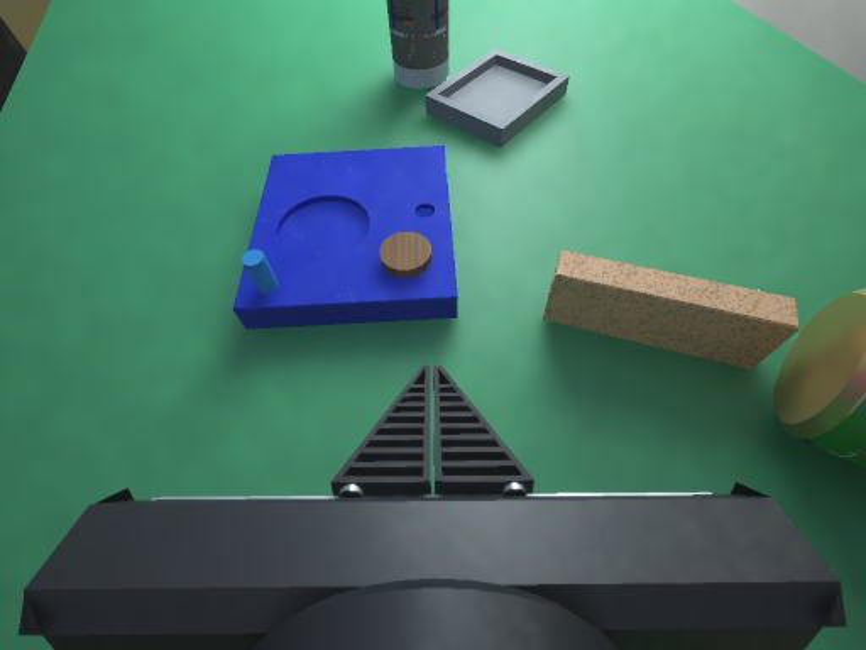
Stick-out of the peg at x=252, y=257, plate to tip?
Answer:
0.9in
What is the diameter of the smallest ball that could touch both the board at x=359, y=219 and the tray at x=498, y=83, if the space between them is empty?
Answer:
1.7in
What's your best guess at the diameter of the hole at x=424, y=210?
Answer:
0.5in
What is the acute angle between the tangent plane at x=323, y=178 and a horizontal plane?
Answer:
0 deg
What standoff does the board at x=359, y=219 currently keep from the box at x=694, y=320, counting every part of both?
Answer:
1.8in
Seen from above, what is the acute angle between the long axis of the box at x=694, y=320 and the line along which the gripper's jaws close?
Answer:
19 deg
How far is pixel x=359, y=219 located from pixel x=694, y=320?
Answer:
7.2in
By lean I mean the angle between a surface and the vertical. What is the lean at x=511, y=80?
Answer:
88 deg
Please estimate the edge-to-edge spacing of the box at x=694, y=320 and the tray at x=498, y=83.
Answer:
5.3in
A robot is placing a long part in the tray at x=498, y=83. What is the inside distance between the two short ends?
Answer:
2.9in
